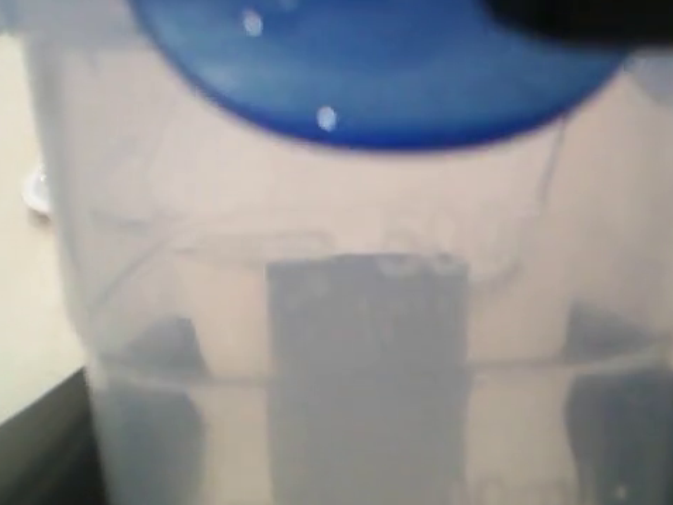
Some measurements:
Prompt: Find which of the surface at (27, 90) and the surface at (9, 242) lies farther from the camera.
Response: The surface at (27, 90)

Prompt: the depth at the surface at (52, 335)?
Response: About 11.5 in

Prompt: Estimate depth: the surface at (66, 369).
Response: About 10.9 in

Prompt: The surface at (20, 339) is how far from the camera?
Response: About 11.6 in

Prompt: Which one is more in the foreground, the surface at (40, 145) or the surface at (34, 269)?
Response: The surface at (34, 269)

Prompt: What distance is there between the surface at (27, 90) and the surface at (9, 242)?
Response: About 7.3 in

